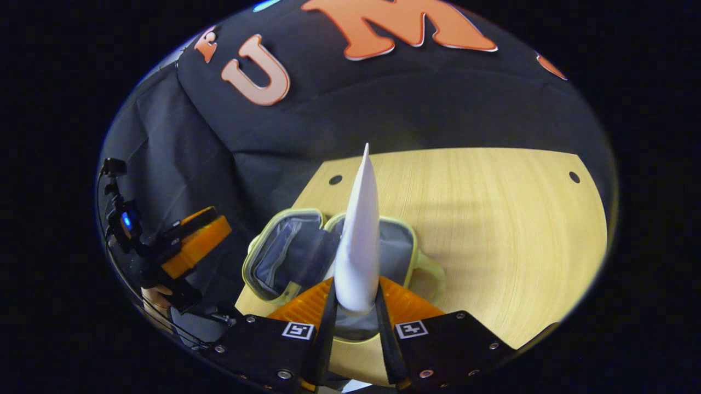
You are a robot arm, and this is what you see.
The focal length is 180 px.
What is the depth value of the point at (225,120)? A rough figure will do. Write numbers in words.
Forty-six centimetres.

In the actual world, the point at (224,115) is how far from the point at (388,305)? A rough figure will do. Write numbers in words.
Seventy-four centimetres.

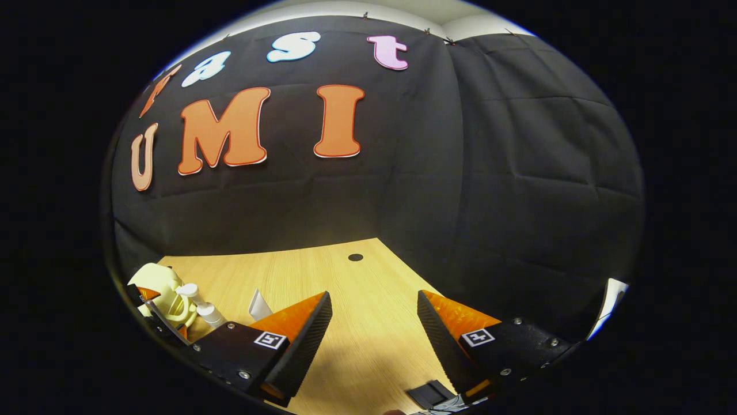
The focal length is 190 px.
What is the depth value of the point at (405,210)? A rough figure will do. Write numbers in words.
Seventy-eight centimetres.

In the actual world, the point at (405,210) is how far from the point at (452,120)? A rough figure will do. Write numbers in words.
Forty-nine centimetres.

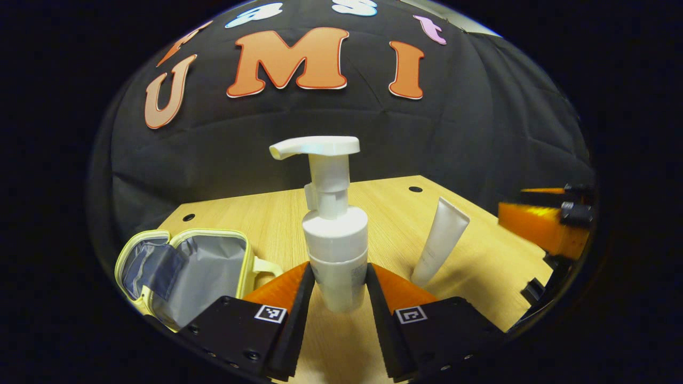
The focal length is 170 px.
What is the depth value of the point at (401,236)? A rough figure will do. Write numbers in words.
Thirty-seven centimetres.

In the actual world, the point at (401,236) is how far from the point at (378,76)? A rough figure will do. Write numbers in words.
Fifty-eight centimetres.

